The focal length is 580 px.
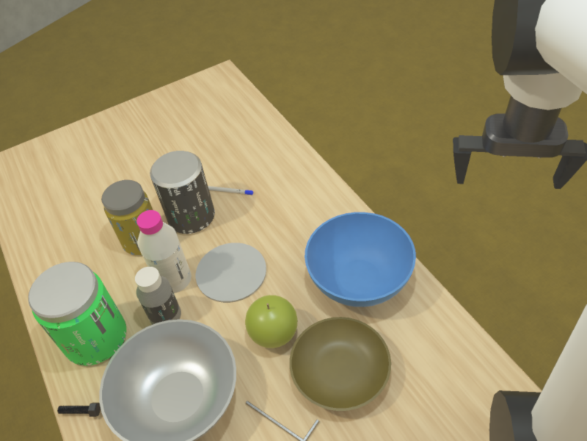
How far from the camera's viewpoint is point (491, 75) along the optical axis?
2.417 meters

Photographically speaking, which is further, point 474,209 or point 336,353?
point 474,209

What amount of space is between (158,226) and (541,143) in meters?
0.449

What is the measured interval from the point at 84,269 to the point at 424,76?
2.039m

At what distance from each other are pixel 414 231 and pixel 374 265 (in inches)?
45.24

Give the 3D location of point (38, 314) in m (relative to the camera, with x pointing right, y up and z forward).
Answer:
(-0.292, -0.107, 0.666)

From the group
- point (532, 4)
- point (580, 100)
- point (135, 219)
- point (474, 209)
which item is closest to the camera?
point (532, 4)

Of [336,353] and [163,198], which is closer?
[336,353]

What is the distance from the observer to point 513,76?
0.507 metres

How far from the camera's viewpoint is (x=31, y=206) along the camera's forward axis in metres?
0.946

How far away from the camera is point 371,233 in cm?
81.8

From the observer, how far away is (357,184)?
208.1 centimetres

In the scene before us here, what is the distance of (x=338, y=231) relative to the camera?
32.20 inches

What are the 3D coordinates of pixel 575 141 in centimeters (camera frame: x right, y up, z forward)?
(28.7, 8.0, 59.2)

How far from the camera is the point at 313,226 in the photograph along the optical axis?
2.860ft

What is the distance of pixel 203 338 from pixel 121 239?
0.689ft

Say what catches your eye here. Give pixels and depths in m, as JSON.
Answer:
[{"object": "bottle", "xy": [163, 250], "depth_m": 0.744}, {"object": "jar", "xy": [125, 212], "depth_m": 0.788}, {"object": "bowl", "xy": [359, 259], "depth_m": 0.820}]

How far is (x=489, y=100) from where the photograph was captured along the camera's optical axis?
91.20 inches
